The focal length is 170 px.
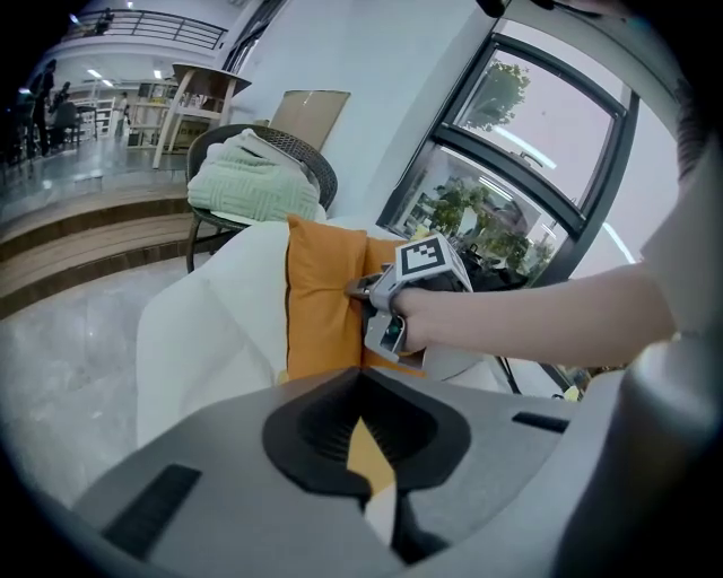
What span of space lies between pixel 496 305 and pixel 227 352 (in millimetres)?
379

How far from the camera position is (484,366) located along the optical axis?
1.467 ft

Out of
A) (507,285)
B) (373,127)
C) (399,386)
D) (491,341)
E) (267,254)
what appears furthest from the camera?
(373,127)

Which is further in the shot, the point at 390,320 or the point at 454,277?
the point at 390,320

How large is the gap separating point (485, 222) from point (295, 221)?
95.9 centimetres

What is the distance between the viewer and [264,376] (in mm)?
284

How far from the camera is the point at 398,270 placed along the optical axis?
0.666 feet

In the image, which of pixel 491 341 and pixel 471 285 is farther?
pixel 471 285

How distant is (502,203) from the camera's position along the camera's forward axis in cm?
69.1

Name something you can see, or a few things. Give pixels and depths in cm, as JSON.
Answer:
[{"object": "green throw", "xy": [253, 181], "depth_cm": 36.1}]

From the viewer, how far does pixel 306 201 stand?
1.417ft

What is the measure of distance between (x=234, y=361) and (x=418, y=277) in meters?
0.32

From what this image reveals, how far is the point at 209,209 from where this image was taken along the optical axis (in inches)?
13.48

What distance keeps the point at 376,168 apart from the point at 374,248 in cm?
45.0

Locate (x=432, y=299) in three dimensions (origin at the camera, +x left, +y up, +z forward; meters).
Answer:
(-0.078, -0.016, 0.174)

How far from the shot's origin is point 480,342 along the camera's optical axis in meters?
0.14

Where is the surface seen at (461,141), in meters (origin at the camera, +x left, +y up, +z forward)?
(-0.509, 0.717, 0.626)

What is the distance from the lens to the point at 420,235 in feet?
2.29
